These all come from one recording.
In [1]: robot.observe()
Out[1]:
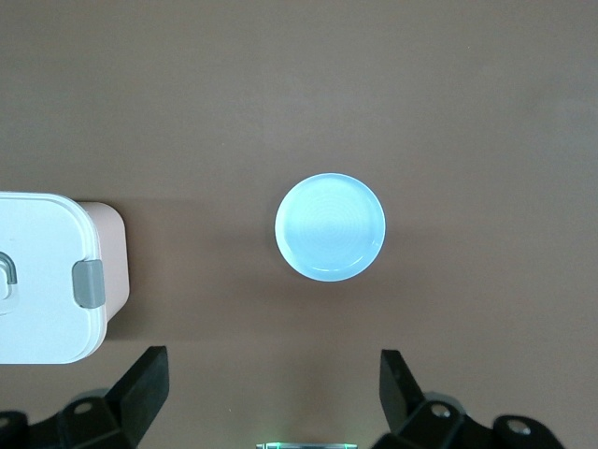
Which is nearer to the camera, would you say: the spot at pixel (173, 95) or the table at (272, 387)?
It's the spot at pixel (173, 95).
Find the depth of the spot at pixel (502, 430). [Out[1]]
It's about 3.8 inches away.
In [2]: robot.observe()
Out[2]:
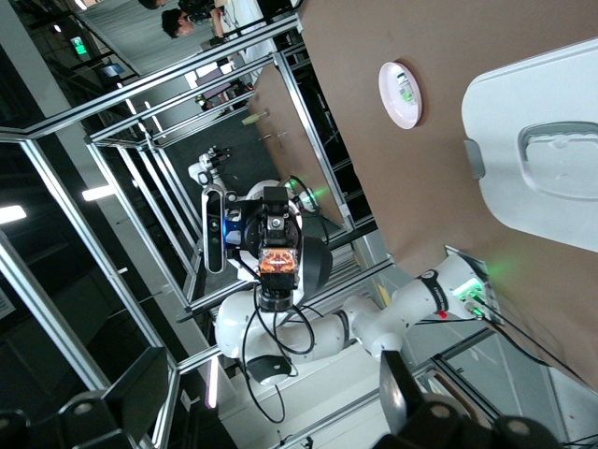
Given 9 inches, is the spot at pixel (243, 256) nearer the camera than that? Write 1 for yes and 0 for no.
0
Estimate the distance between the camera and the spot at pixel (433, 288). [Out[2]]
About 41.5 inches.
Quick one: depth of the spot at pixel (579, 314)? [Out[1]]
It's roughly 25.7 inches from the lens.
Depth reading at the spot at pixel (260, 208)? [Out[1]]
24.5 inches or so.
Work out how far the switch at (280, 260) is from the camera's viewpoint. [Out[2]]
The depth is 18.6 inches.
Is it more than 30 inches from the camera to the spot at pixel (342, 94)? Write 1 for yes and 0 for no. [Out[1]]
0
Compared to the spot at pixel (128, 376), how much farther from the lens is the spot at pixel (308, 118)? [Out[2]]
About 83.2 inches.
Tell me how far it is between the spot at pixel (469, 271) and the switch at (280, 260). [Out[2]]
approx 30.8 inches
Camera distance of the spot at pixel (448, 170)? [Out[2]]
37.4 inches, roughly.
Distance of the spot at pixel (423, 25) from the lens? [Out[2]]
30.5 inches or so.
